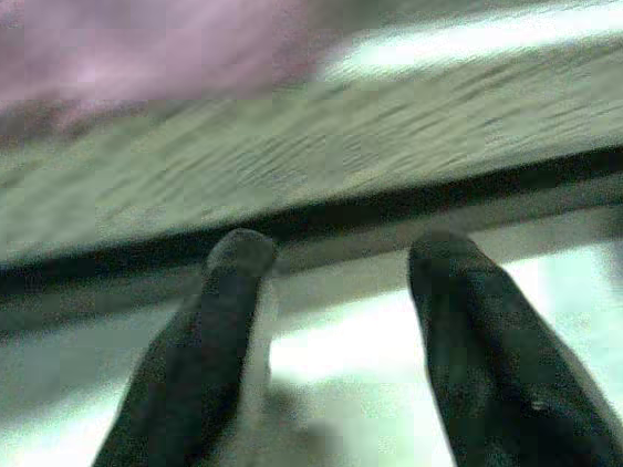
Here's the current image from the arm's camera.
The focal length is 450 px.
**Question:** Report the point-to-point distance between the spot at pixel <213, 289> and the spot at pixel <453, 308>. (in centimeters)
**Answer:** About 3.8 cm.

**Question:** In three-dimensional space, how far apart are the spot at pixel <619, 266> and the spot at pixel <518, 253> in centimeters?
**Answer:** About 11.8 cm.

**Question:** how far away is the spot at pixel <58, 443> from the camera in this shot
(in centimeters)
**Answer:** About 41.8 cm.

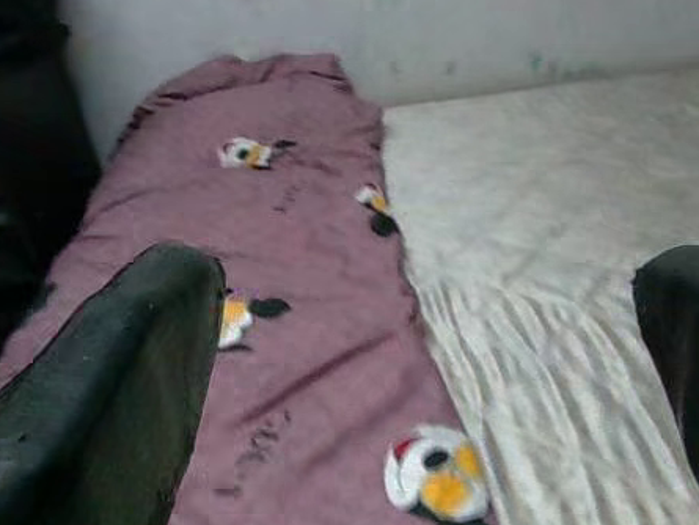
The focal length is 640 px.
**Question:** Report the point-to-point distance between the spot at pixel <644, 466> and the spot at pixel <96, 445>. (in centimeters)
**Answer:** About 54.2 cm.

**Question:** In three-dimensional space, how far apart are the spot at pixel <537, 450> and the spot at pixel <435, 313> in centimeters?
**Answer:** About 22.1 cm.

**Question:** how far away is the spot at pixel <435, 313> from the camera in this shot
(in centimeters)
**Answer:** About 73.3 cm.

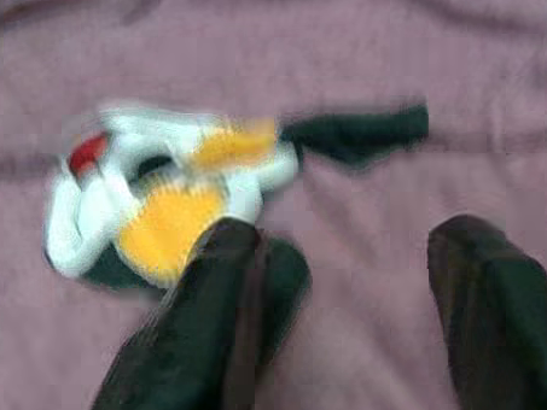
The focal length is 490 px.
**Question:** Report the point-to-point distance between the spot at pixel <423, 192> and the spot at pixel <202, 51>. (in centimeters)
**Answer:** About 12.6 cm.

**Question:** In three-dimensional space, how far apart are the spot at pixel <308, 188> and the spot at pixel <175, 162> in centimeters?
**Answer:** About 5.1 cm.

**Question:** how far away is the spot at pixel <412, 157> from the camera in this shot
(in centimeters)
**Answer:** About 15.7 cm.

